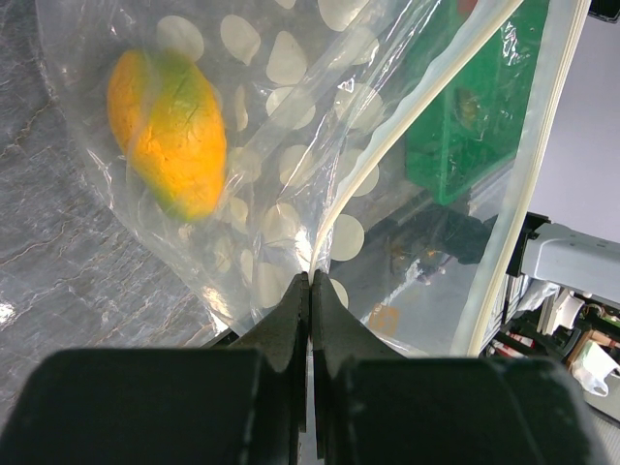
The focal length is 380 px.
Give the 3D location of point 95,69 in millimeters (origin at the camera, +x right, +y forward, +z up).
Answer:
(-135, 230, 101)

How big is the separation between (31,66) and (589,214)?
83.1cm

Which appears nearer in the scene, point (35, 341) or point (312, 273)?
point (312, 273)

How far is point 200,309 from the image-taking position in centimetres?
34.6

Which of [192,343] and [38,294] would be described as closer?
[38,294]

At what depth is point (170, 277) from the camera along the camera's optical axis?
0.31 metres

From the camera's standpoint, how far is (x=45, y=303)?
25.7 cm

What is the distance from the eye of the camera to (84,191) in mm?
249

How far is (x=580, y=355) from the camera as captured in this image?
2.30 m

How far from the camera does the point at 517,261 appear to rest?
463 mm

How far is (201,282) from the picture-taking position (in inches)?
12.76

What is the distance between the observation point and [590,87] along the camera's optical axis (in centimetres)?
59.4

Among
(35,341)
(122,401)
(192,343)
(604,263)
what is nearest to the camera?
(122,401)

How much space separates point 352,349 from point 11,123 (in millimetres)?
239

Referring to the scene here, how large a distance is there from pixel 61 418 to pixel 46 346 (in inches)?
11.70

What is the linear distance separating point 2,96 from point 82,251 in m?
0.10

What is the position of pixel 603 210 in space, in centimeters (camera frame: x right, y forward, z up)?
(51.9, 67.9, 4.3)
